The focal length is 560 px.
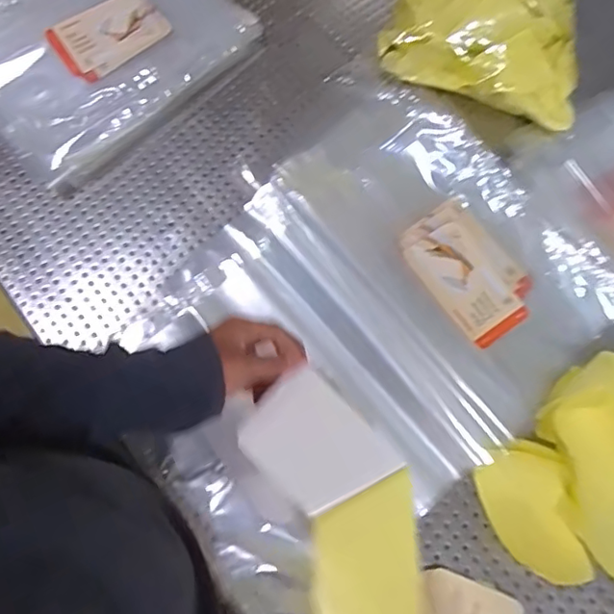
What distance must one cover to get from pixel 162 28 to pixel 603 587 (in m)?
0.771

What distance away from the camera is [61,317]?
0.603 m

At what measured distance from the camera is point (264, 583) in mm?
555

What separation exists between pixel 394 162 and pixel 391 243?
0.303 feet

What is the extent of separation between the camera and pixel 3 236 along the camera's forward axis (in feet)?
2.049

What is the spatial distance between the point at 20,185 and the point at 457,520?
0.599m

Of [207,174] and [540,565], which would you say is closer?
[540,565]

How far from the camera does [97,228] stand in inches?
24.78

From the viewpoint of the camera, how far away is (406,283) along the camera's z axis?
620 mm

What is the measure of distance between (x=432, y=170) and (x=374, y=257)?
0.388 ft

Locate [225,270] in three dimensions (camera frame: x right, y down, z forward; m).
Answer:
(-0.092, -0.042, 0.624)

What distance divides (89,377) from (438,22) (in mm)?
565

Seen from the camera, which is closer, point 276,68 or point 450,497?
point 450,497

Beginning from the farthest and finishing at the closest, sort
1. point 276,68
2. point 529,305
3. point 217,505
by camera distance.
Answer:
point 276,68 → point 529,305 → point 217,505

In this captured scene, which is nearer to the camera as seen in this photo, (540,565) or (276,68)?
(540,565)

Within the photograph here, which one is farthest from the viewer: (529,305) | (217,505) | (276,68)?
(276,68)

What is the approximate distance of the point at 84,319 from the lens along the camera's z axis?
0.608m

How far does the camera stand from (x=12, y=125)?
2.082ft

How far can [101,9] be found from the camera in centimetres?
65.6

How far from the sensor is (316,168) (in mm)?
635

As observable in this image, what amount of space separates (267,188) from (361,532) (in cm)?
36.7

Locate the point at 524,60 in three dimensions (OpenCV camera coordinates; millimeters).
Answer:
(261, -298, 661)

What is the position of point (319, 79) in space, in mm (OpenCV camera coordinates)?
(17, -297, 701)
